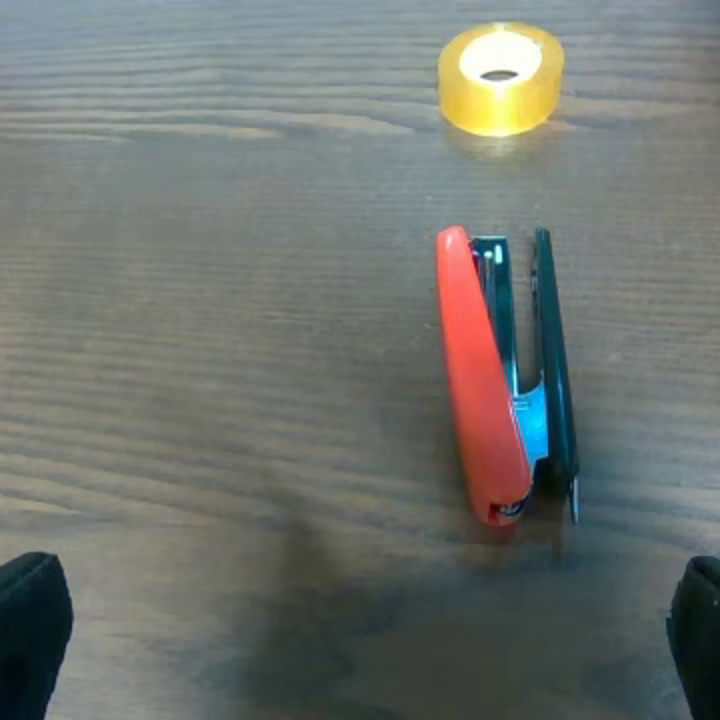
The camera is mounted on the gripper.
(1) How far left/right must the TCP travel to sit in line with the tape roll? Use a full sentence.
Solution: In the left-right direction, the tape roll is displaced from the claw by 60 millimetres to the right.
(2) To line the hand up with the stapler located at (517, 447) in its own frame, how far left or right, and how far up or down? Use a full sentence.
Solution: The in-plane displacement from the gripper axis to the stapler located at (517, 447) amounts to 42 millimetres to the right and 27 millimetres down.
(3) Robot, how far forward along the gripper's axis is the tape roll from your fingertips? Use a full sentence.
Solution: Projected onto the approach axis, the distance from the fingertips to the tape roll comes to 235 millimetres.
